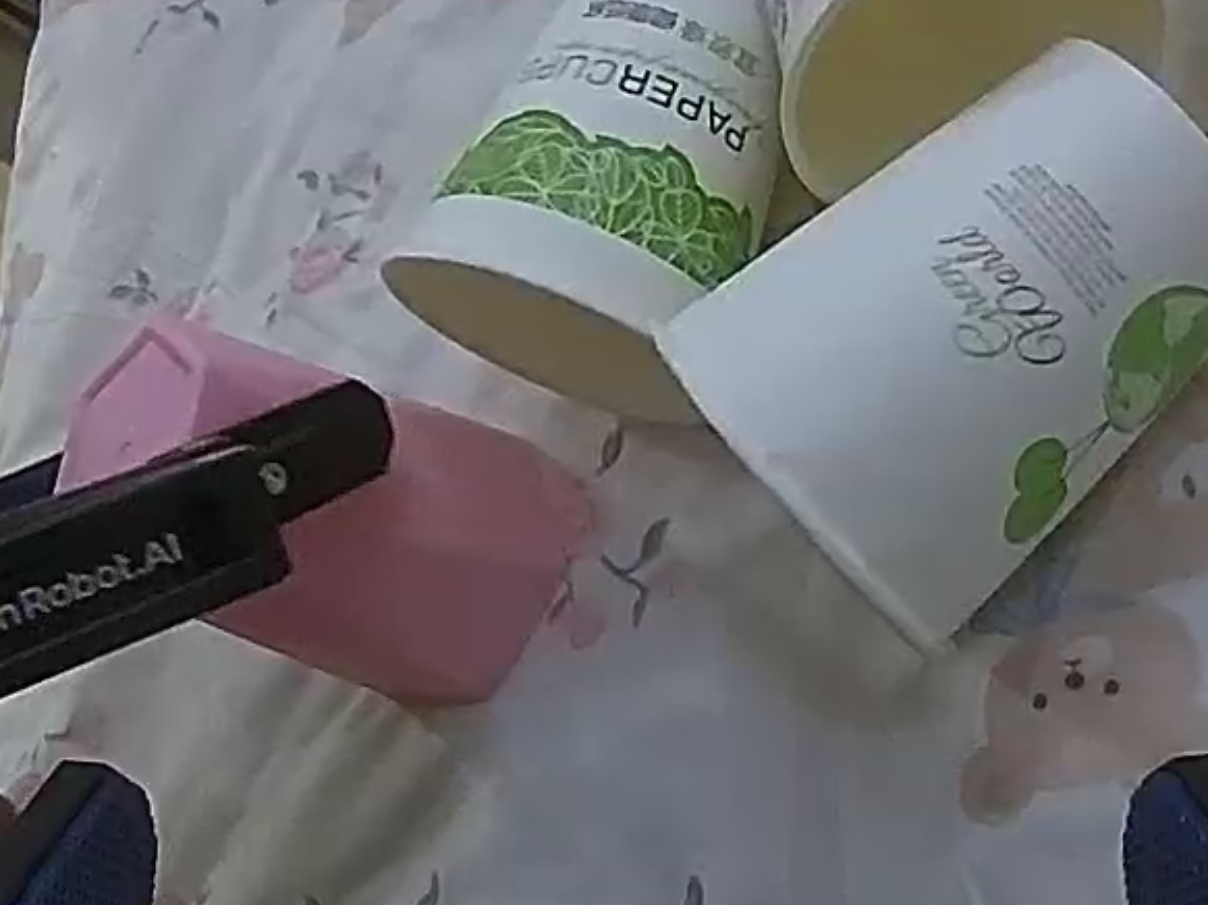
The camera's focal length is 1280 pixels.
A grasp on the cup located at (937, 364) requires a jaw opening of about five centimetres.
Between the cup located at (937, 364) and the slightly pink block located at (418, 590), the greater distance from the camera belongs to the slightly pink block.
